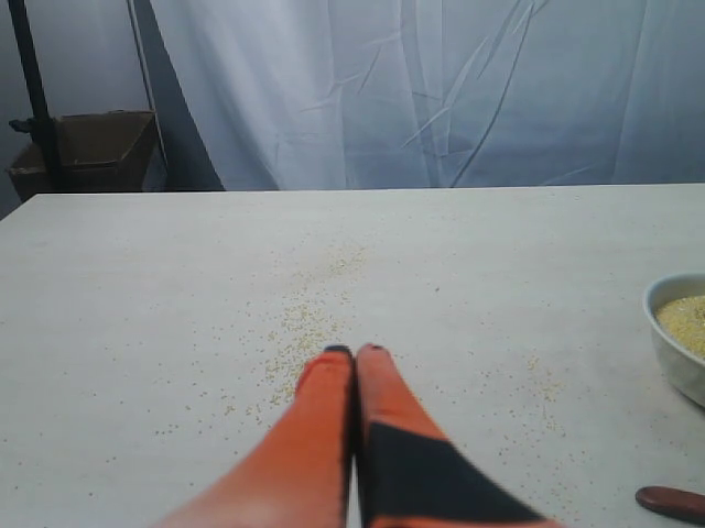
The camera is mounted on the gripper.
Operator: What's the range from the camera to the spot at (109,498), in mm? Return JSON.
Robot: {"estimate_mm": 333}
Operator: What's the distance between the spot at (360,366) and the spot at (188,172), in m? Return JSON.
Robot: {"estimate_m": 0.985}
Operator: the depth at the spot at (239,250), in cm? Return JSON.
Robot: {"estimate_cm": 59.6}
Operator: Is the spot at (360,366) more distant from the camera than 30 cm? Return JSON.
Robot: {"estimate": false}
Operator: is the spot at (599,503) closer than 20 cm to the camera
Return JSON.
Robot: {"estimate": false}
